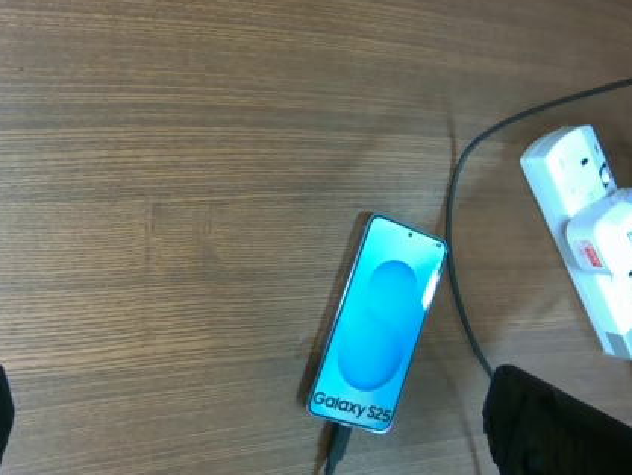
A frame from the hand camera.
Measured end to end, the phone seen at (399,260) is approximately 5.7 inches.
